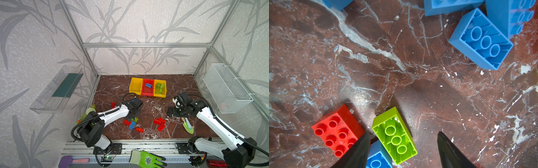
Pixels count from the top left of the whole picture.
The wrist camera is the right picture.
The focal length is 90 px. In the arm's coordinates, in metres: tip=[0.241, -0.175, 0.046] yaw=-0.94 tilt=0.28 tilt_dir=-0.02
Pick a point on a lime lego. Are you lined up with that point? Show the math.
Lime lego: at (394, 136)
Spot straight below the gripper: (398, 123)
Error right in the picture ≈ -0.006 m
Error up in the picture ≈ -0.014 m
Picture right, in the arm's axes = (cos(yaw), sin(yaw)) = (cos(-0.94), sin(-0.94)) = (0.590, -0.808)
Picture up, in the arm's axes = (-sin(yaw), cos(yaw)) = (0.808, 0.590)
Move = error right · picture right + error up · picture up = -0.006 · (0.590, -0.808) + (-0.014) · (0.808, 0.590) = (-0.015, -0.003) m
Goal = tip + move = (0.241, -0.175) + (-0.015, -0.003) = (0.226, -0.178) m
Distance to move = √((-0.015)² + (-0.003)²) = 0.015 m
Lined up (within 0.02 m)? 0.015 < 0.02, so yes
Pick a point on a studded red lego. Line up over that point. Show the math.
Studded red lego: at (337, 130)
Spot straight below the gripper: (398, 123)
Error right in the picture ≈ -0.069 m
Error up in the picture ≈ -0.001 m
Picture right, in the arm's axes = (cos(yaw), sin(yaw)) = (cos(-0.94), sin(-0.94)) = (0.590, -0.808)
Picture up, in the arm's axes = (-sin(yaw), cos(yaw)) = (0.808, 0.590)
Move = error right · picture right + error up · picture up = -0.069 · (0.590, -0.808) + (-0.001) · (0.808, 0.590) = (-0.042, 0.055) m
Goal = tip + move = (0.241, -0.175) + (-0.042, 0.055) = (0.199, -0.120) m
Distance to move = √((-0.042)² + 0.055²) = 0.069 m
Lined up to begin with (within 0.02 m)? 0.069 ≥ 0.02, so no
